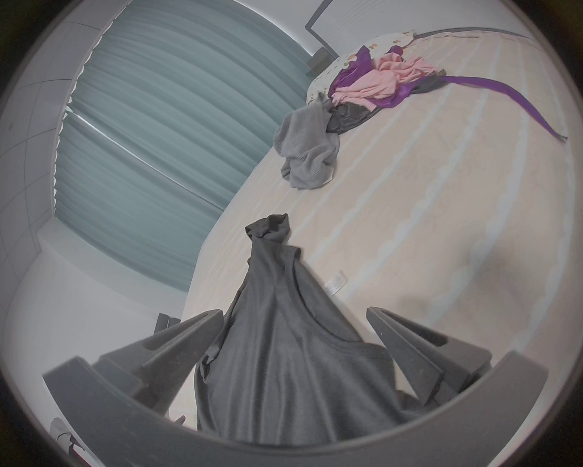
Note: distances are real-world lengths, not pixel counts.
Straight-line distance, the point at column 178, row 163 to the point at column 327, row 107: 147 centimetres.
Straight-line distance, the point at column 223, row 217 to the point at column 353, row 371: 118 centimetres.
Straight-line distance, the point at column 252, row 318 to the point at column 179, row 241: 189 centimetres.
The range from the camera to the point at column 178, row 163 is 121 centimetres.
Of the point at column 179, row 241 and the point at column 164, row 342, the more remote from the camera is the point at column 179, row 241.
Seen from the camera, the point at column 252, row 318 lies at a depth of 26 centimetres.
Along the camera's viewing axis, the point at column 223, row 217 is 112 centimetres out.
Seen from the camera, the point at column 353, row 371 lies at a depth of 11 centimetres.
